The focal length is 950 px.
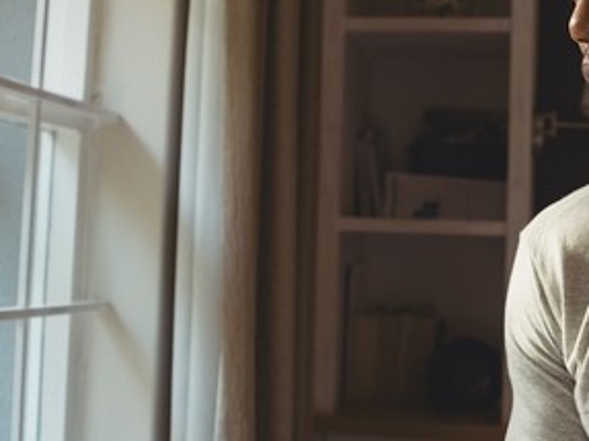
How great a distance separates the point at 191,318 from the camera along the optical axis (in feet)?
5.82

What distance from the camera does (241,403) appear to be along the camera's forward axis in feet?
5.69

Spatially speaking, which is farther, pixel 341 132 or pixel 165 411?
pixel 341 132

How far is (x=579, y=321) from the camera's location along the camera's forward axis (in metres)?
1.14

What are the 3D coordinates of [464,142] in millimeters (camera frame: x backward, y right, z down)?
(-2384, 432, -198)

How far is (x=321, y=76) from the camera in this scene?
221cm

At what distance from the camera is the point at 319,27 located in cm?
208

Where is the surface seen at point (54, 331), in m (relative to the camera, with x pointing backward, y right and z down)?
(-1.83, -0.43, 0.20)

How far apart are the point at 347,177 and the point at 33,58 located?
0.86m

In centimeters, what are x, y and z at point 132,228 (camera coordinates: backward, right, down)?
(-187, -30, 2)

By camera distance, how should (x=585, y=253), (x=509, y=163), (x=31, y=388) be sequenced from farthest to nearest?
1. (x=509, y=163)
2. (x=31, y=388)
3. (x=585, y=253)

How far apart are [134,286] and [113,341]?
110 mm

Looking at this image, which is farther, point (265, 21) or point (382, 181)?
point (382, 181)

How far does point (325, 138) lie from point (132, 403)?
795mm

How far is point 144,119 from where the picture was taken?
187cm

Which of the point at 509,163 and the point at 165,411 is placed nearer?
the point at 165,411

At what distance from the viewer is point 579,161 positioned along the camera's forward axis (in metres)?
2.53

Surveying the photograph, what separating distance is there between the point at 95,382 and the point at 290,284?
40 centimetres

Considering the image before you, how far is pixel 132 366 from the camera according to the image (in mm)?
1860

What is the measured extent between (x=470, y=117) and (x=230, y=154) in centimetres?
95

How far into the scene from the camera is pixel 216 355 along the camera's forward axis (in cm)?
174

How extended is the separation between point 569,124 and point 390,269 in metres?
0.64

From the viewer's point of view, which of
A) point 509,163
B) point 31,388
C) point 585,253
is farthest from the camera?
point 509,163
